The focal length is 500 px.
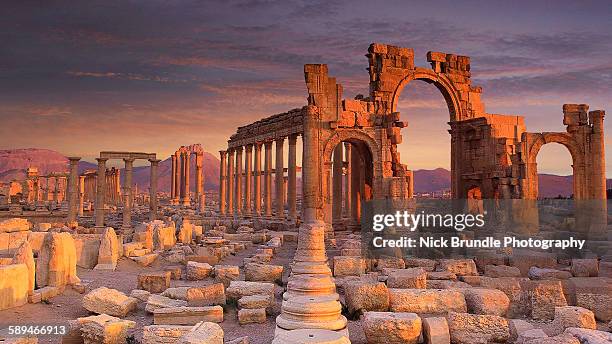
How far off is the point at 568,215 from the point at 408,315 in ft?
69.8

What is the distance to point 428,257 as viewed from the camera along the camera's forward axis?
1741 cm

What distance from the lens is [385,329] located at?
780cm

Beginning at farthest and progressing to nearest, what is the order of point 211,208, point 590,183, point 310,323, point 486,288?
point 211,208 > point 590,183 > point 486,288 > point 310,323

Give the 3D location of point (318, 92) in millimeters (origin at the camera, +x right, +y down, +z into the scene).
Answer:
(617, -3922, 24438)

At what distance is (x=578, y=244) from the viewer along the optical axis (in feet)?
66.9

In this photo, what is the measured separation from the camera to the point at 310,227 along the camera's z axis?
10461mm

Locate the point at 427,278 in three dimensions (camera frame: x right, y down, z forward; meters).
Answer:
(3.03, 2.66, 12.36)

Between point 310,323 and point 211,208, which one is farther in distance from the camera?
point 211,208

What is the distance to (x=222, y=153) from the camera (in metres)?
38.7

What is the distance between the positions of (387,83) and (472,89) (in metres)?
6.16

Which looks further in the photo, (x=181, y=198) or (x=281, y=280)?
(x=181, y=198)

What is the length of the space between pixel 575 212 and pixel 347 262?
16267mm

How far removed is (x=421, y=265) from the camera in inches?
579

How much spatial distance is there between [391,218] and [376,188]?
2.43 m

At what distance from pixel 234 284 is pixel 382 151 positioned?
15020 millimetres

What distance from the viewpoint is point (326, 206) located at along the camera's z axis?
80.6 ft

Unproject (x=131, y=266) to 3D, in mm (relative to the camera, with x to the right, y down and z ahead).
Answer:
(-5229, 2832, 14844)

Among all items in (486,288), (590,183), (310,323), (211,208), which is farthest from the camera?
(211,208)

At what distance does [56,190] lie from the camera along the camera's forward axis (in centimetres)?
5141

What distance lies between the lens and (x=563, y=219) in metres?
25.8

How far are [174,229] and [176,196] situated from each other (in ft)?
122
